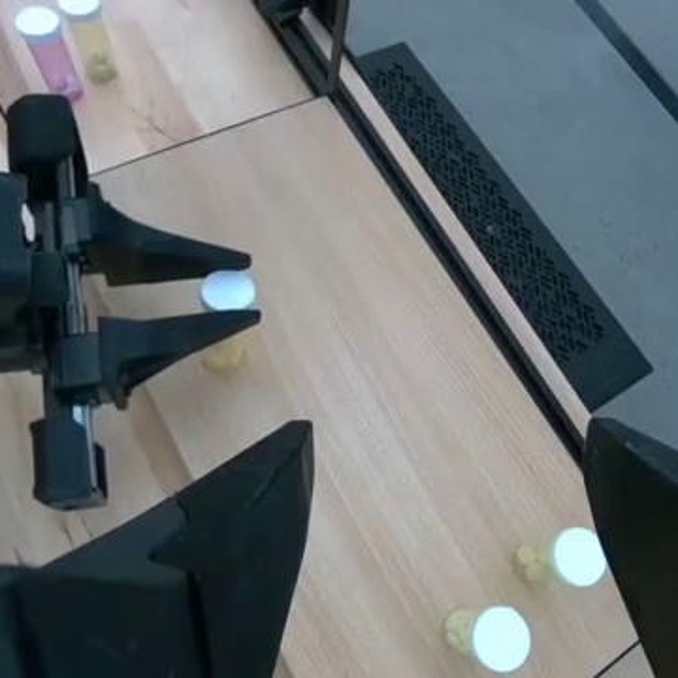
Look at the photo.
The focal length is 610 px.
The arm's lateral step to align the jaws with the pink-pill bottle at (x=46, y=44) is 0.248 meters to the left.
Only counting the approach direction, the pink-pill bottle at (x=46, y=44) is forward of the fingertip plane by 0.357 meters.
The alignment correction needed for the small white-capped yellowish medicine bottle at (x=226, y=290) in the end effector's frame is 0.095 meters to the left and 0.027 meters down.
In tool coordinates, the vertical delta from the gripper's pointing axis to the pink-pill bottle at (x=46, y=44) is 0.101 meters up.
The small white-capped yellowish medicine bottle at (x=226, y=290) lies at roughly 0.303 meters from the camera.
